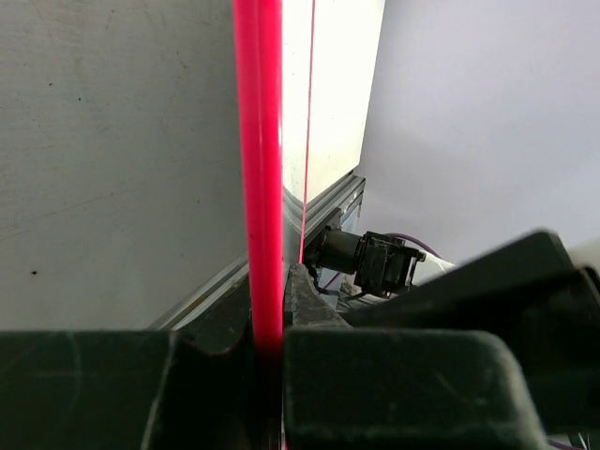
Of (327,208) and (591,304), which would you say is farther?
(327,208)

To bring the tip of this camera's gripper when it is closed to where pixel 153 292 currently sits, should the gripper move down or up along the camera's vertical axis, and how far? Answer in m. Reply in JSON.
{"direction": "down", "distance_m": 0.024}

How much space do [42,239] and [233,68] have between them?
0.165 metres

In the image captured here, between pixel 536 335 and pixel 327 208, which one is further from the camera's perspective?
pixel 327 208

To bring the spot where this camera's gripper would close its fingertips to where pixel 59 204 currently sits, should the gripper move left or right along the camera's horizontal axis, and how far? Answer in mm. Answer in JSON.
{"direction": "left", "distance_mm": 94}

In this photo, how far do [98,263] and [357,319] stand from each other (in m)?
0.131

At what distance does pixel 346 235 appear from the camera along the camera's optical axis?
1.834ft

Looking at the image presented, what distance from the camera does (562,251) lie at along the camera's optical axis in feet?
0.504

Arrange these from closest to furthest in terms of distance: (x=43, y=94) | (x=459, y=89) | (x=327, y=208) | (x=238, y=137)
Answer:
(x=43, y=94) → (x=238, y=137) → (x=327, y=208) → (x=459, y=89)

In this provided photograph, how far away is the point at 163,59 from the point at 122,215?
84 mm

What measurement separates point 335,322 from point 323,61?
0.391 meters

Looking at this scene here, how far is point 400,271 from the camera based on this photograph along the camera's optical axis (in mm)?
504

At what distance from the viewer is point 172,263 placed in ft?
0.787

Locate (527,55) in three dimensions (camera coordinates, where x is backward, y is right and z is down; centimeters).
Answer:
(-62.2, 40.0, -29.5)

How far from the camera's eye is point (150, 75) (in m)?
0.185

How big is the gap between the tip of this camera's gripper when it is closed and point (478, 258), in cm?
9.4

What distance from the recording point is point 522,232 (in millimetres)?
723

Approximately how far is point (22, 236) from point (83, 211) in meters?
0.028

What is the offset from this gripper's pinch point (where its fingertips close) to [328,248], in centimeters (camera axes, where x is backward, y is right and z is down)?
(-40.2, 5.9, 1.4)

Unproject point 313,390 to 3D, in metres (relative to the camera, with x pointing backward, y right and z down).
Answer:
(-0.031, 0.002, 0.014)

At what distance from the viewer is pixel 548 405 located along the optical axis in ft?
0.454

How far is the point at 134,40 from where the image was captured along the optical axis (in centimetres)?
17.1

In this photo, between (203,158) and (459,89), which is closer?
(203,158)

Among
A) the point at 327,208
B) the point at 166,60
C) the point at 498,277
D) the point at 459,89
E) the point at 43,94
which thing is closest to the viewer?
the point at 43,94

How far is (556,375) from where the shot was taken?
142mm

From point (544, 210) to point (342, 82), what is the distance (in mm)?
481

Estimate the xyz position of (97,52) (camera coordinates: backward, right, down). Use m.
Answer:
(-0.155, -0.083, -0.075)
